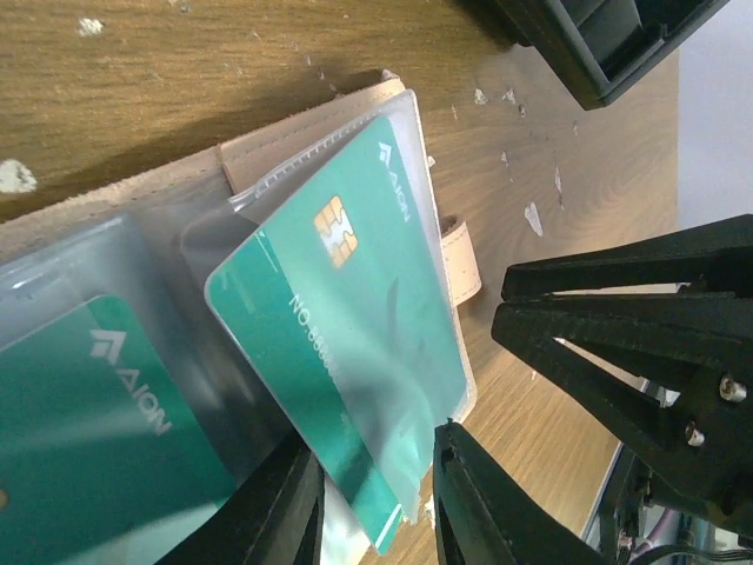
sideways move needed to align with the teal credit card at (331, 299) (cm)? -> left: 0.8 cm
